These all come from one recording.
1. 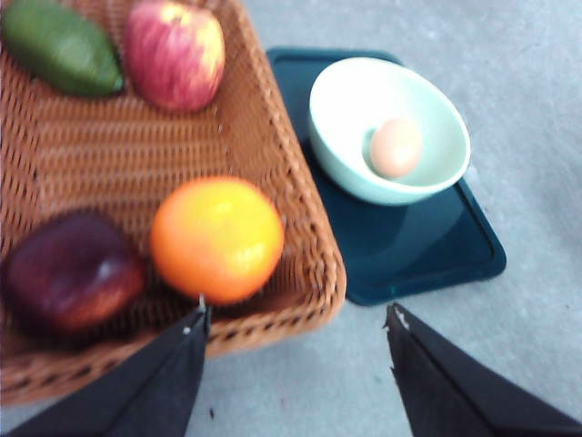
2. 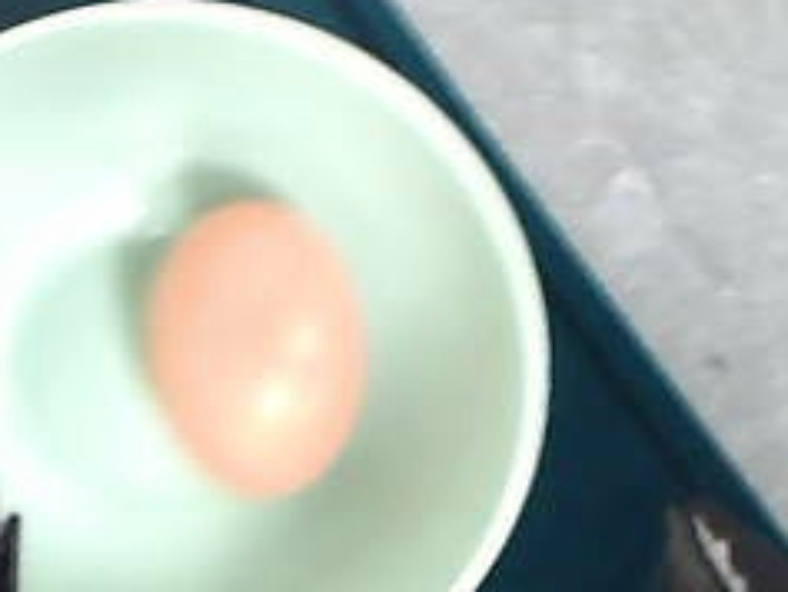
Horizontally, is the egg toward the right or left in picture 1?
right

